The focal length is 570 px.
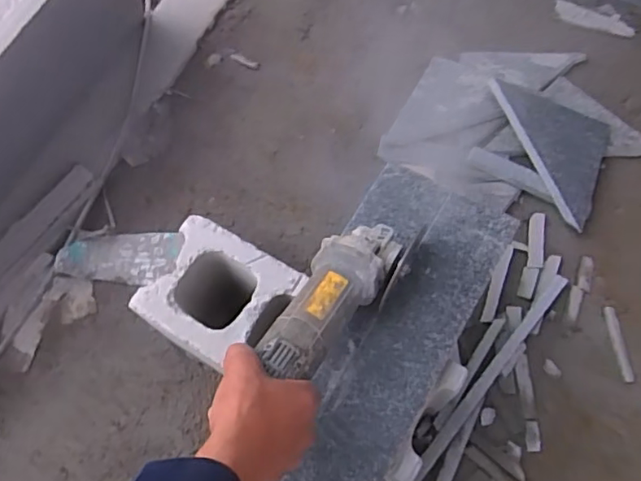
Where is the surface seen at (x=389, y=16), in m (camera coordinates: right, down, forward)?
(0.129, -0.422, 1.077)

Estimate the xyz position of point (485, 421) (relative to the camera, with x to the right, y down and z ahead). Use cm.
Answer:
(22.7, 24.9, 78.7)

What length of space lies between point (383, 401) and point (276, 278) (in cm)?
19.0

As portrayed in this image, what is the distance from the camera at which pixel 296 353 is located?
516 mm

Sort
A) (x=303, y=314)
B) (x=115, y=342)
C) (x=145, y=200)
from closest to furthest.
(x=303, y=314)
(x=115, y=342)
(x=145, y=200)

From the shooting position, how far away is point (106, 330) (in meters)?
0.870

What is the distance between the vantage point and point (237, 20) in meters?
1.072

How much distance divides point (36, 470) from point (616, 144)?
101.0 centimetres

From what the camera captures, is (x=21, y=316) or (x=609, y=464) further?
(x=21, y=316)

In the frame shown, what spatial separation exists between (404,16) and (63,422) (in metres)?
0.898

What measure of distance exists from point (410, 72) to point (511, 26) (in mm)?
215

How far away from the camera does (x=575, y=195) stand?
0.886 metres

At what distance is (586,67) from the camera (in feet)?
3.250

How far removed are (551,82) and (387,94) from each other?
283 mm

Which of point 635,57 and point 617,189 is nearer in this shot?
point 617,189

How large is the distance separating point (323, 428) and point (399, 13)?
0.800 m

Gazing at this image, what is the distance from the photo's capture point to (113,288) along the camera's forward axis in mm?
896

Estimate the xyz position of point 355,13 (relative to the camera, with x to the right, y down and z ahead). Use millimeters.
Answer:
(65, -430, 1081)

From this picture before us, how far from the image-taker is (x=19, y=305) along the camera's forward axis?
878 mm

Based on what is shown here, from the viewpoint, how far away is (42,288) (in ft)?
2.924

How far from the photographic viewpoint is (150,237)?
921 millimetres

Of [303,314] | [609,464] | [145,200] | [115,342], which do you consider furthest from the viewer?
[145,200]

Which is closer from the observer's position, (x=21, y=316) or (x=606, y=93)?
(x=21, y=316)
